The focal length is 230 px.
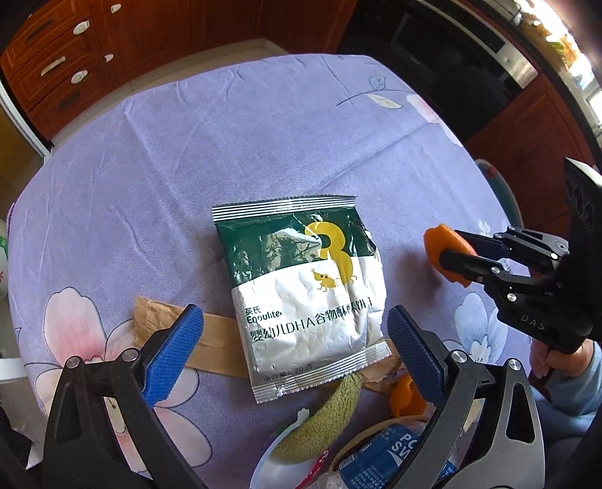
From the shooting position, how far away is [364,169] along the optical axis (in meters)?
0.20

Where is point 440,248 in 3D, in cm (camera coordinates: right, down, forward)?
(11.6, 0.4, 15.8)

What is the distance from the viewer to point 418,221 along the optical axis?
193 millimetres

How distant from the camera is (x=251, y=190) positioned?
16.7 cm

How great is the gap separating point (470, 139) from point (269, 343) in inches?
30.95

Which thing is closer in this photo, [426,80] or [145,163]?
[145,163]

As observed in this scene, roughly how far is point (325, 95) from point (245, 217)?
0.580ft

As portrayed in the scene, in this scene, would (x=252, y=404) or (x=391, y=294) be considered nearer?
(x=252, y=404)

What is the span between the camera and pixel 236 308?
126mm

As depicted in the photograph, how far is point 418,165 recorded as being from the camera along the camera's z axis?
0.710ft

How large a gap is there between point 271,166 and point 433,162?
19.3 centimetres

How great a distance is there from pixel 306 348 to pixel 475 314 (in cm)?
19.2

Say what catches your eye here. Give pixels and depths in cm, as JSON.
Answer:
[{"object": "snack packet", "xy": [305, 297], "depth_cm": 13.8}, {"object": "melon rind", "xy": [320, 421], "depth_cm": 10.8}, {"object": "brown paper strip", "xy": [211, 339], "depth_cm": 12.7}]

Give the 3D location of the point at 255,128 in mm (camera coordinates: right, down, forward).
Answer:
(-34, -102, 185)

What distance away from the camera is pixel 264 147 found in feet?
0.59

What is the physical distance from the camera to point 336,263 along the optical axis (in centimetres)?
15.1

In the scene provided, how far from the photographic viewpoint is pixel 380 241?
0.582ft

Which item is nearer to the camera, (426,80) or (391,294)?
(391,294)
